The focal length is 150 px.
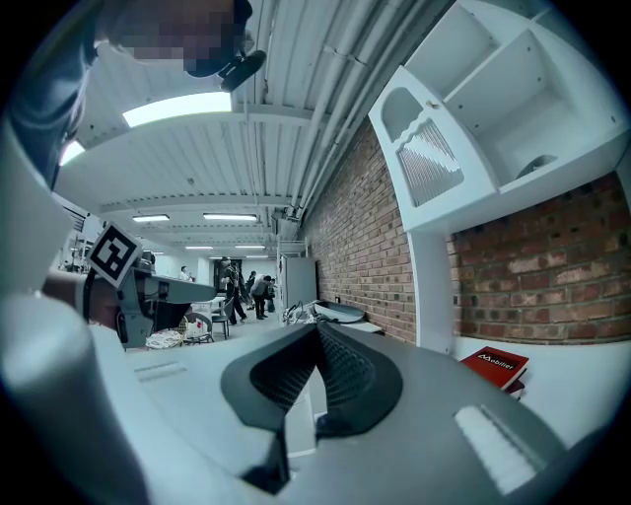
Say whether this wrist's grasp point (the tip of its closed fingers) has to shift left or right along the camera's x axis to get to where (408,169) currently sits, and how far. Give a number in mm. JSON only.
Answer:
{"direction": "right", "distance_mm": 317}

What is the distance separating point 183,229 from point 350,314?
4830 millimetres

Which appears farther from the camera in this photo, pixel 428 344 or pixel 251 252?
pixel 251 252

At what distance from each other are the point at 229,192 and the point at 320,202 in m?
1.919

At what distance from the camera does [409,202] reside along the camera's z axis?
425mm

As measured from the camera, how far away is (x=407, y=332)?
736 mm

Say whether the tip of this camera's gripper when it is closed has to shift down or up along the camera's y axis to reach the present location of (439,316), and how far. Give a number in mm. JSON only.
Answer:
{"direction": "down", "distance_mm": 185}

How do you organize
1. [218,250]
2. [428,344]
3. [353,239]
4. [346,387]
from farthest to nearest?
[218,250] > [353,239] > [428,344] > [346,387]

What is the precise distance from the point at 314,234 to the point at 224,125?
2.178 m

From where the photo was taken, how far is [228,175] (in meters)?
2.191

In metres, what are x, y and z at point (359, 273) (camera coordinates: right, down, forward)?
(0.375, 0.216, 1.289)

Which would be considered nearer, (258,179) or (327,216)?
(327,216)

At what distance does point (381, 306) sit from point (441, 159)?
0.959m

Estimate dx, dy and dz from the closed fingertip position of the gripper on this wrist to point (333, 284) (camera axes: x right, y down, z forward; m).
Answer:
(0.217, 0.395, 1.757)

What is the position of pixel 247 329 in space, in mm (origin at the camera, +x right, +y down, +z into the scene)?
(-1526, 1776, 2885)

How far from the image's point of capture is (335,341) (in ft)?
0.265

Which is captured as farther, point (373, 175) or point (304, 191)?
point (304, 191)

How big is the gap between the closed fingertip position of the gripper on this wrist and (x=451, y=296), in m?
0.646

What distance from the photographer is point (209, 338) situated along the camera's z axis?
1631mm

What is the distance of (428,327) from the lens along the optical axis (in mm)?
395

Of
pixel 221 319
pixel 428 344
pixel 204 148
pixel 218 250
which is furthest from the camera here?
pixel 218 250

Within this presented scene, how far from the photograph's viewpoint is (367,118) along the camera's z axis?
41.47 inches

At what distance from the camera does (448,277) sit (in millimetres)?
464

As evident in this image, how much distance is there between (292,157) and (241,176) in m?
0.995

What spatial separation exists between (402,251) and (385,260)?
0.541 feet

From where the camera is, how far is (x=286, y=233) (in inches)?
154.55

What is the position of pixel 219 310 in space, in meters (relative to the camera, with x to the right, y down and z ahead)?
(-1.977, 1.230, 2.580)
